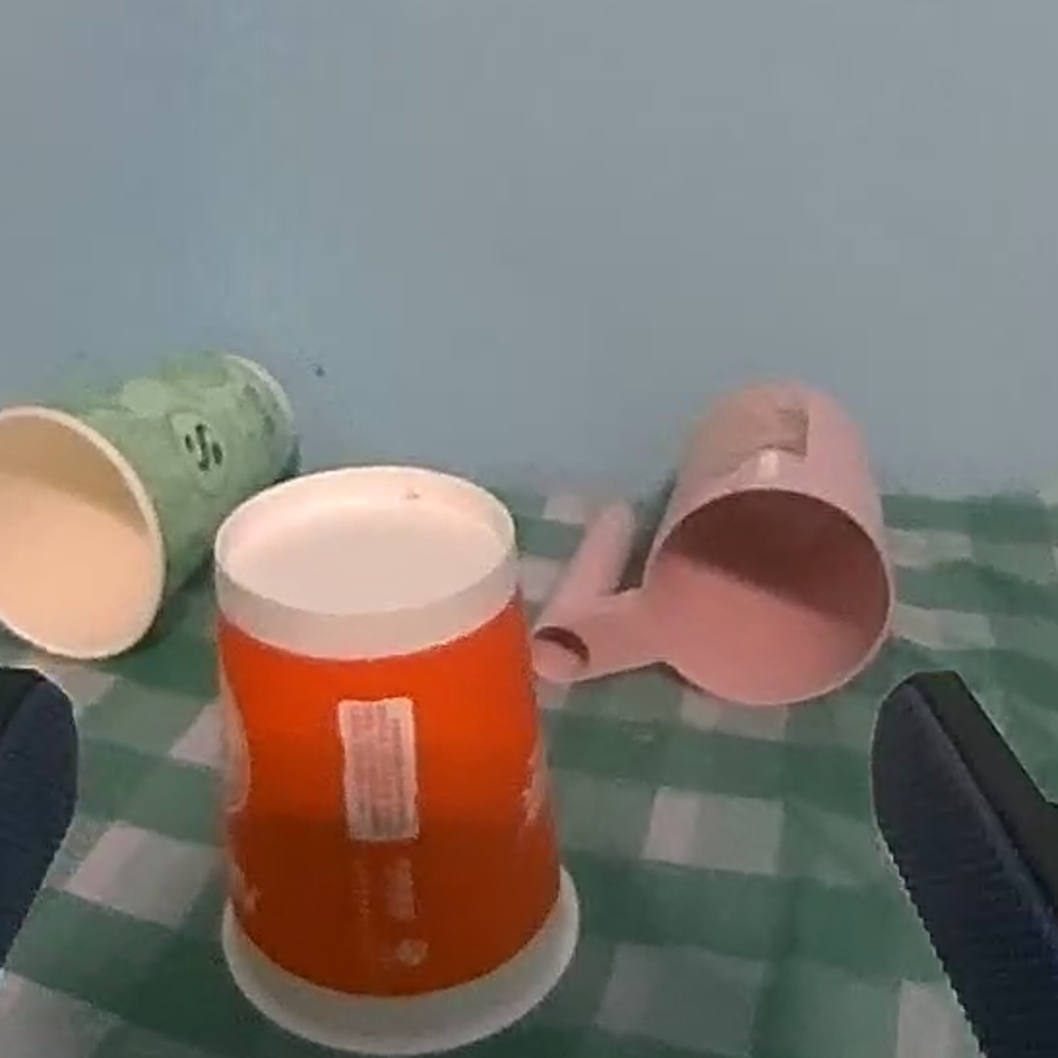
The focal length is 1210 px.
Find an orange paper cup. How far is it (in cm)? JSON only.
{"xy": [404, 909], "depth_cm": 22.2}
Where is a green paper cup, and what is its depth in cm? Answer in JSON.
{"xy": [80, 506], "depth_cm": 41.4}
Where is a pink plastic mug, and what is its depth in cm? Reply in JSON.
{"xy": [770, 576], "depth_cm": 38.5}
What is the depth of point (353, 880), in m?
0.219
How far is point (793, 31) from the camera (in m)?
0.416
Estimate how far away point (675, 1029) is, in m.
0.234
